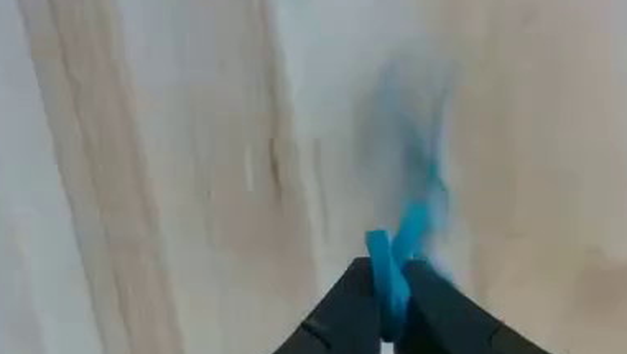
Input: Which one's nearer, point (570,116) or point (356,292)?
Output: Point (356,292).
Input: Guess how far point (431,10) is from the lens.
Output: 5.5 inches.
Input: Compute the depth of point (376,41) in camera coordinates.
Output: 5.6 inches.
Input: What's the z-distance of point (316,10) from the camera?
Output: 5.7 inches.
Input: Seen from the camera, which is farther off, point (517,341) or point (417,256)?
Output: Point (417,256).
